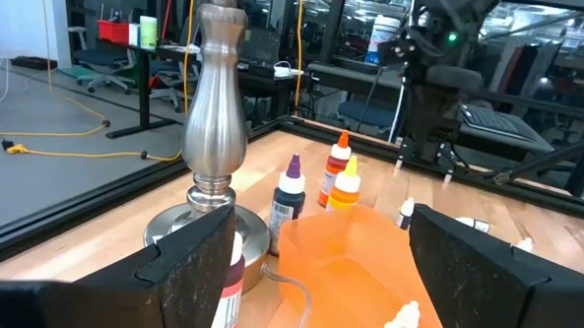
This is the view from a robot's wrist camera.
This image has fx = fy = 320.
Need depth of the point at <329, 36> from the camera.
I'd say 1151 mm.
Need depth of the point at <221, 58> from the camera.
I'd say 265 mm.
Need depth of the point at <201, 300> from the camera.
I'd say 79 mm.
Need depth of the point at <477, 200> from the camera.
I'd say 631 mm.
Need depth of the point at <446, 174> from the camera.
I'd say 705 mm.
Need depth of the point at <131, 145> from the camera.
I'd say 2403 mm.
